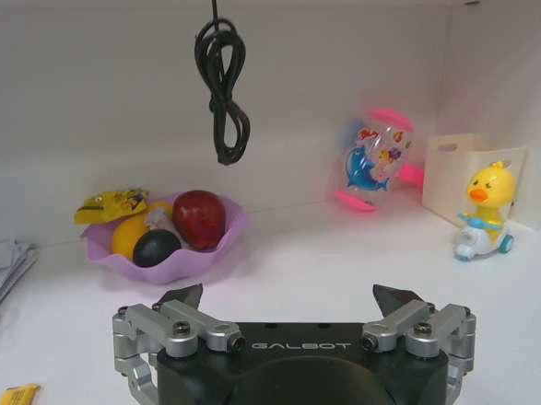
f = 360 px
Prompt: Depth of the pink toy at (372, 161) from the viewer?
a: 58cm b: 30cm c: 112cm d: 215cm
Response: a

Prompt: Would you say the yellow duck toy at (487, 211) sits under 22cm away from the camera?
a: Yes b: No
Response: b

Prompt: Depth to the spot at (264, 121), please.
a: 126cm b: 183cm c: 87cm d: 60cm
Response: d

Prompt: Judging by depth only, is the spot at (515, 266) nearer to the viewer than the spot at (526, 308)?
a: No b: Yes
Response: a

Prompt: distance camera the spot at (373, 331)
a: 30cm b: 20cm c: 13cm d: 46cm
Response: c

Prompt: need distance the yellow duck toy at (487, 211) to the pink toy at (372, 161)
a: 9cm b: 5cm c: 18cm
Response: c

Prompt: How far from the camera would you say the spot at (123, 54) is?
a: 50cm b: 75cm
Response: a

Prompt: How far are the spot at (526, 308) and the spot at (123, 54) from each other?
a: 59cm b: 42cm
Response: a

